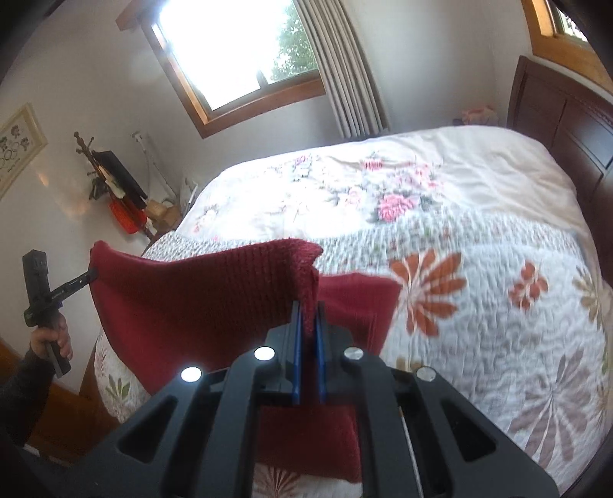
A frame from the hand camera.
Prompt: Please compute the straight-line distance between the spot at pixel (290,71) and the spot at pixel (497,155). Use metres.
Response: 1.65

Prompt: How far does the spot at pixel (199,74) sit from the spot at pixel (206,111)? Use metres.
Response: 0.42

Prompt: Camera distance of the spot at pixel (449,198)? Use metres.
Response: 0.61

